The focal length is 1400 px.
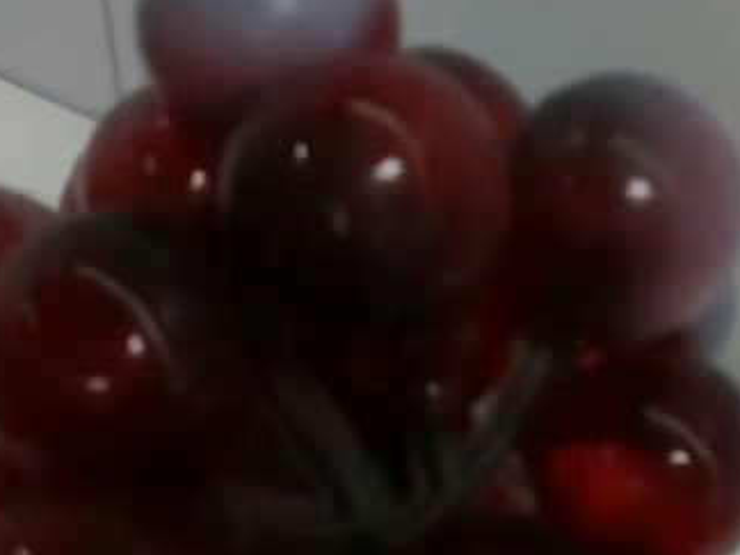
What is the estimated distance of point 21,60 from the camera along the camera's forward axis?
1.883 ft

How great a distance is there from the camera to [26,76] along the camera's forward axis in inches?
22.78

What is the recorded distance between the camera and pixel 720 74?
1.253 feet

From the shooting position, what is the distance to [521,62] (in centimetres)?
42.1

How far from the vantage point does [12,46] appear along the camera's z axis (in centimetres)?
57.0

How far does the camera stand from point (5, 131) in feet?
1.86

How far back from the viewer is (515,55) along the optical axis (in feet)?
1.38
